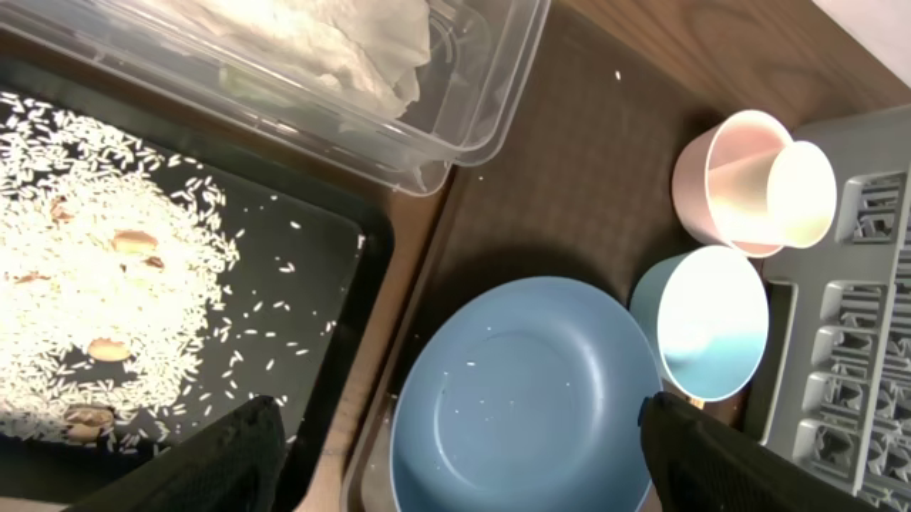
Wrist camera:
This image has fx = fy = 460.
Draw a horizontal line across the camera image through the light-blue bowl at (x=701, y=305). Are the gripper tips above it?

No

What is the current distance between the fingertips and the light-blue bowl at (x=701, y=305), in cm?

About 36.4 centimeters

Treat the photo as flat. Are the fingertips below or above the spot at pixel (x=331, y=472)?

Above

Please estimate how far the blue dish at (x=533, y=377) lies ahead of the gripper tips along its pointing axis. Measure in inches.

About 7.7 inches

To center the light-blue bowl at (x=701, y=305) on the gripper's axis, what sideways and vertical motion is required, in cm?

Right by 20.7 centimeters, then down by 13.8 centimeters

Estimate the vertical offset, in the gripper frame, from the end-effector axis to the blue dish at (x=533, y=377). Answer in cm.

Down by 15.6 centimeters

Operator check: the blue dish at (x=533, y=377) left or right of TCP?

Right

